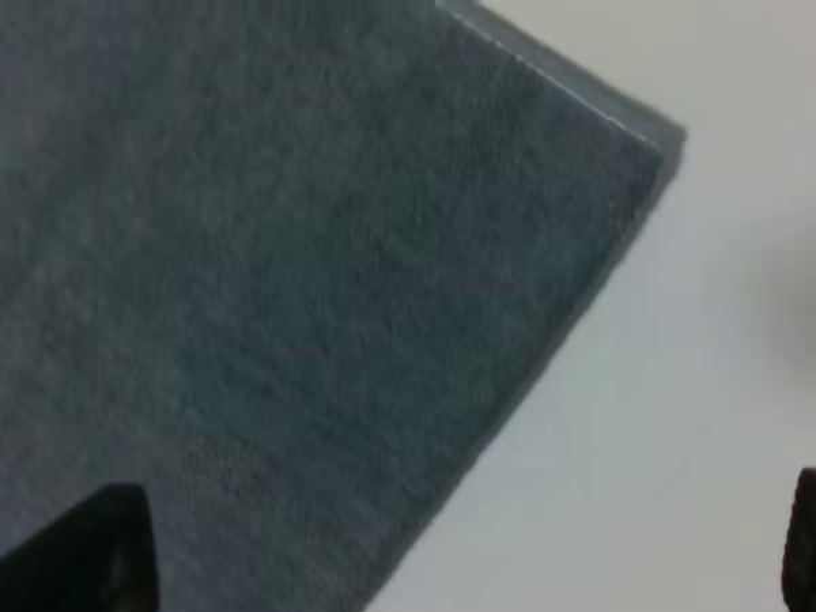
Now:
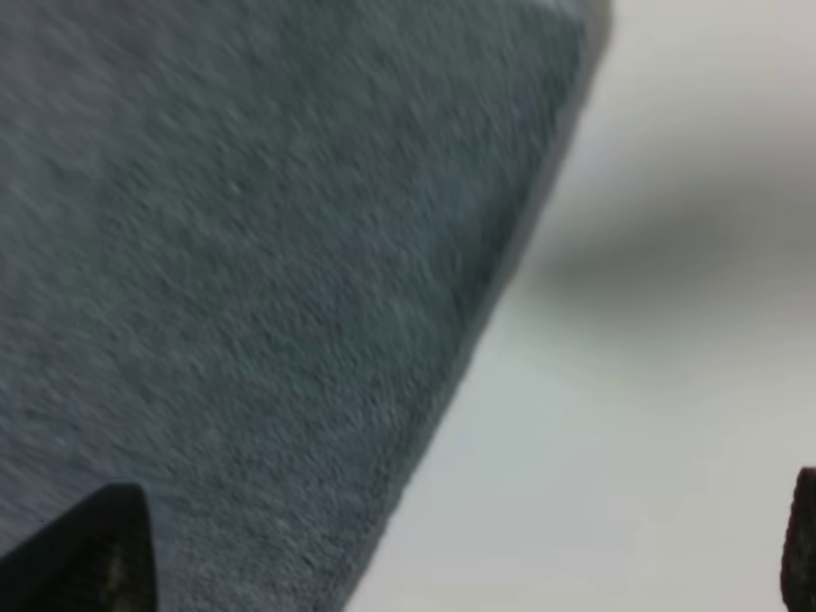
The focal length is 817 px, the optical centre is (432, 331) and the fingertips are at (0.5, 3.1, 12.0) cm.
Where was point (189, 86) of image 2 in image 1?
[408, 152]
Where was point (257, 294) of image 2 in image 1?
[416, 293]
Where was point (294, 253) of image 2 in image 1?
[446, 271]
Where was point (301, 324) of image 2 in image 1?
[439, 319]
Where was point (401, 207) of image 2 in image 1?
[523, 252]
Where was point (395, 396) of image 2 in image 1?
[491, 380]
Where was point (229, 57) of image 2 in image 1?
[438, 138]
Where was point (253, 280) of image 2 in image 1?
[415, 284]
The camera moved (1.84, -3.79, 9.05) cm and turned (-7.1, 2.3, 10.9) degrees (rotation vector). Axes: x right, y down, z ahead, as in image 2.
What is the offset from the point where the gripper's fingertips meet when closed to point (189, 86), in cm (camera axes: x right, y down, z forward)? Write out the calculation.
In image 1: (408, 152)
Lens distortion: small
Corrected for the turn = (408, 152) rotated by (7.1, -2.3, -10.9) degrees = (329, 54)
Disparity in x = 329 - 189 = 140 px
Pixels from centre = 329 - 432 = -103 px
Depth = (focal length * move right - pixels from centre * move ahead) / disparity = (817 * 1.84 - (-103) * 9.05) / 140 = (1503.28 - (-932.15)) / 140 = 2435.43 / 140 = 17.4 cm
Right of the camera = (x - centre x) * depth / focal length = (189 - 432) * 17.4 / 817 = -5.2 cm
Down from the camera = (y - centre y) * depth / focal length = (86 - 331) * 17.4 / 817 = -5.2 cm
From the fingertips = (right, down, depth) - fingertips = (-5.2, -5.2, 17.4) - (0.5, 3.1, 12.0) = (-5.7, -8.3, 5.4) cm
Between the fingers? no
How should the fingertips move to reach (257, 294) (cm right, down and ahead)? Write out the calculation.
In image 1: (416, 293)
Lens distortion: small
Corrected for the turn = (416, 293) rotated by (7.1, -2.3, -10.9) degrees = (366, 198)
Disparity in x = 366 - 257 = 109 px
Pixels from centre = 366 - 432 = -66 px
Depth = (focal length * move right - pixels from centre * move ahead) / disparity = (817 * 1.84 - (-66) * 9.05) / 109 = (1503.28 - (-597.3)) / 109 = 2100.58 / 109 = 19.3 cm
Right of the camera = (x - centre x) * depth / focal length = (257 - 432) * 19.3 / 817 = -4.1 cm
Down from the camera = (y - centre y) * depth / focal length = (294 - 331) * 19.3 / 817 = -0.9 cm
From the fingertips = (right, down, depth) - fingertips = (-4.1, -0.9, 19.3) - (0.5, 3.1, 12.0) = (-4.6, -4.0, 7.3) cm
Between the fingers? no
